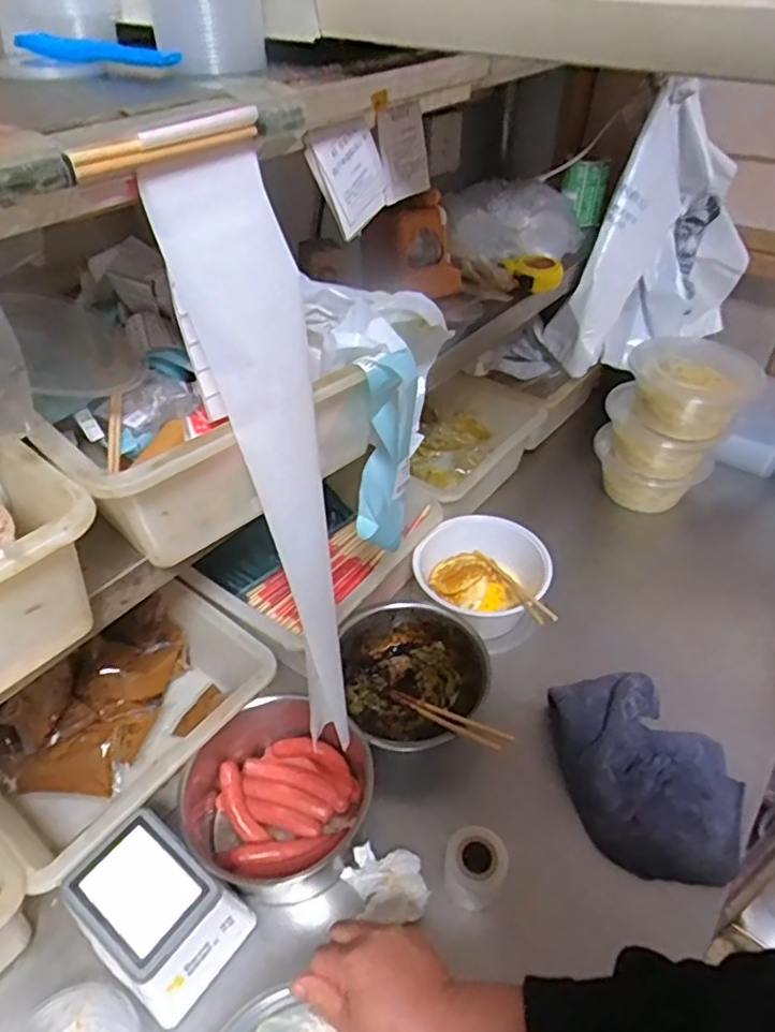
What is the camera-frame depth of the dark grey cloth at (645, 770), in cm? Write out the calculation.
Edge pixels: (645, 674), (646, 880)
Real span across the view: about 21.1 cm
Apparent span = sqrt((646 - 645)^2 + (880 - 674)^2) = 206 px
Focal length: about 640 px
Depth = focal length * real span / apparent span = 640 * 21.1 / 206 = 65.6 cm
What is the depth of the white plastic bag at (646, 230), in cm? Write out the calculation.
Edge pixels: (698, 83), (561, 365)
Real span across the view: about 46.5 cm
Apparent span = sqrt((698 - 561)^2 + (365 - 83)^2) = 314 px
Depth = focal length * real span / apparent span = 640 * 46.5 / 314 = 94.8 cm
